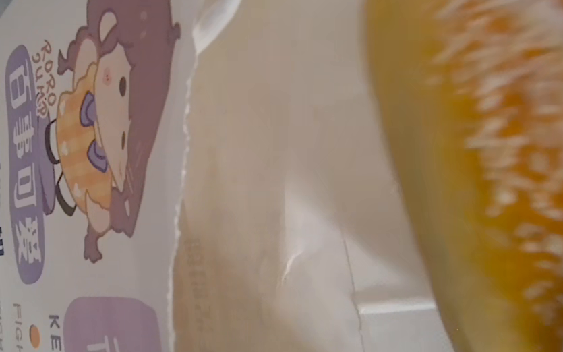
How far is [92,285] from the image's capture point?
123mm

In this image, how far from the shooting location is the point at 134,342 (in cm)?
10.6

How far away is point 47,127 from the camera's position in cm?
14.6

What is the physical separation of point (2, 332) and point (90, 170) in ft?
0.40

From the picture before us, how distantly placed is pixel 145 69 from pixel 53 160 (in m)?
0.06

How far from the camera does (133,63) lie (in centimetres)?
10.8

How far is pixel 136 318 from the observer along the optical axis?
106 mm

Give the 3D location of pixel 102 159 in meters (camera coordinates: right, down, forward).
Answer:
(-0.050, -0.004, 0.119)

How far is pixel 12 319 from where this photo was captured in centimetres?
17.8

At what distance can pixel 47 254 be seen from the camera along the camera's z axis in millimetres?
149

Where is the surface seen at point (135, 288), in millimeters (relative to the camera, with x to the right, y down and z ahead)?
(-36, 26, 106)

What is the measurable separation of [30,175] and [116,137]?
0.231 feet

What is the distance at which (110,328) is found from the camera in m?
0.12

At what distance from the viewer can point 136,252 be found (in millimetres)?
106

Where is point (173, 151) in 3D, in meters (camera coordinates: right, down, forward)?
(-0.024, -0.005, 0.098)
